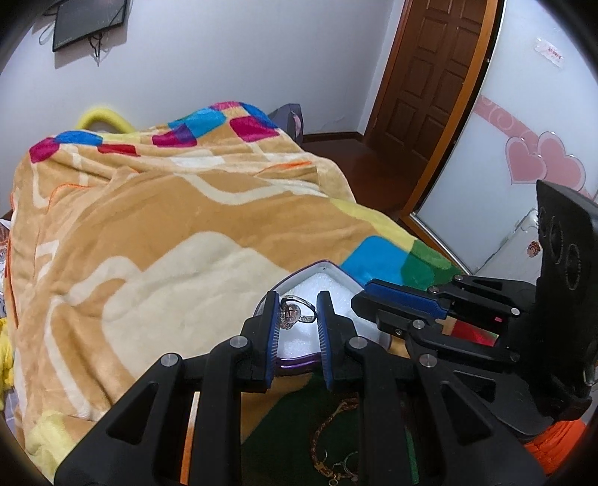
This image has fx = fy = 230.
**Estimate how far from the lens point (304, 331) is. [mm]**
161 millimetres

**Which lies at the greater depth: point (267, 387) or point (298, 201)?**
point (298, 201)

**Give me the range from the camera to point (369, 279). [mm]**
226 millimetres

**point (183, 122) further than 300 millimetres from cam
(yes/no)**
yes

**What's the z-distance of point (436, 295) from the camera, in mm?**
127 millimetres

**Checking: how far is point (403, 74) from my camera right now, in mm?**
1334 millimetres

